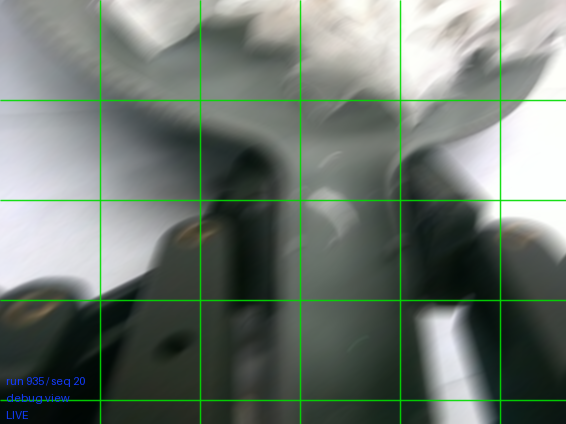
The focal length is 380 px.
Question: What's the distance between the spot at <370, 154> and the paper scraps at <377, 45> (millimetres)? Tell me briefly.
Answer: Around 32 millimeters.

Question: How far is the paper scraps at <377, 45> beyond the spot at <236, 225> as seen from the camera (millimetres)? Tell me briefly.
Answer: I'd say 25 millimeters.

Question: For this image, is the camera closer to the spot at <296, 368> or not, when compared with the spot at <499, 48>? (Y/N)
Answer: Y

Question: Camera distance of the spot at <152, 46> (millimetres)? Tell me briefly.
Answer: The spot at <152, 46> sits about 107 millimeters away.

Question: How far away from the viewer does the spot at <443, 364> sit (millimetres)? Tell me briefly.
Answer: The spot at <443, 364> sits about 102 millimeters away.

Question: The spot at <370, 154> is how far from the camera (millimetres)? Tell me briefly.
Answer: It's roughly 97 millimeters from the lens.

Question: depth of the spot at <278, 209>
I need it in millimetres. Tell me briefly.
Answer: The spot at <278, 209> sits about 89 millimeters away.

